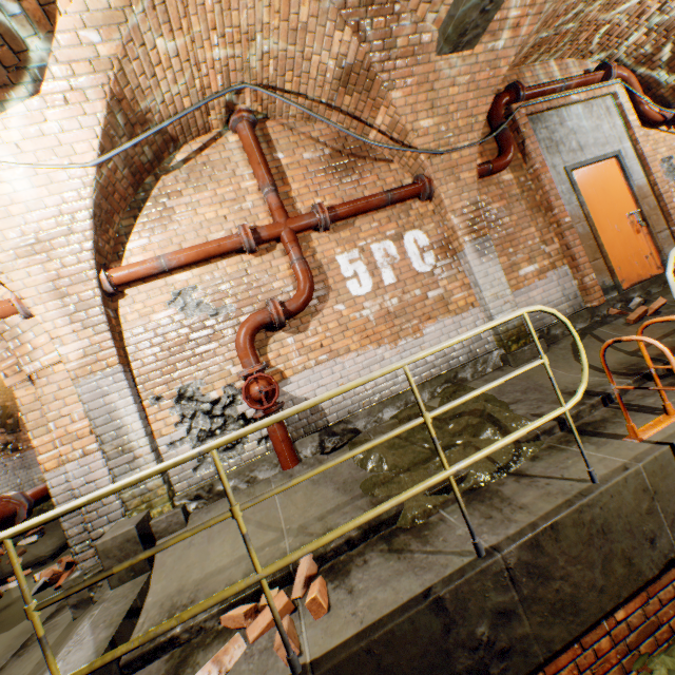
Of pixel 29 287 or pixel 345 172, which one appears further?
pixel 345 172

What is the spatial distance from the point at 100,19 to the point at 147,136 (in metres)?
0.90

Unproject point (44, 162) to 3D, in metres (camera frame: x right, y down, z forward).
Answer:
(-2.69, -1.60, 3.10)

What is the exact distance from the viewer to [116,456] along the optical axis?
11.6 ft

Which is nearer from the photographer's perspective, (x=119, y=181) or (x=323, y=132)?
(x=119, y=181)

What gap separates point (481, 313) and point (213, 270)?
3727mm

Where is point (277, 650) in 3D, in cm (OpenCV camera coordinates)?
(-34, 177, 191)

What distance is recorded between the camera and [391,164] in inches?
192

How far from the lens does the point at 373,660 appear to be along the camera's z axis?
6.06 feet

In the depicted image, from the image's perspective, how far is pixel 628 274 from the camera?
550 centimetres

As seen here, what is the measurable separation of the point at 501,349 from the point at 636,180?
4.09 metres

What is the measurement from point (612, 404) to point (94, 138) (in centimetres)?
563

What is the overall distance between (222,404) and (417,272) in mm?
3117

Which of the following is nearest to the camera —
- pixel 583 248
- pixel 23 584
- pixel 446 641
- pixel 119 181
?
pixel 23 584

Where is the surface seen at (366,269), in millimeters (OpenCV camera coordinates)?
(395, -928, 4602)

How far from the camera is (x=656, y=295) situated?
17.6 feet

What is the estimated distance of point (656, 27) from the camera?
17.5 ft

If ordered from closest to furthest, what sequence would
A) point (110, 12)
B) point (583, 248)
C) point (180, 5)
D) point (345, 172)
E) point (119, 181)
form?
point (110, 12) < point (180, 5) < point (119, 181) < point (345, 172) < point (583, 248)

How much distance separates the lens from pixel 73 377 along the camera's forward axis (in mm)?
3529

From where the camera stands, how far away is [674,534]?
2.37 m

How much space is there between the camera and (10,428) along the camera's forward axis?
28.0 ft

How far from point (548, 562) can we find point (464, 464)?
0.81m

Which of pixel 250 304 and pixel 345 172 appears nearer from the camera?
pixel 250 304
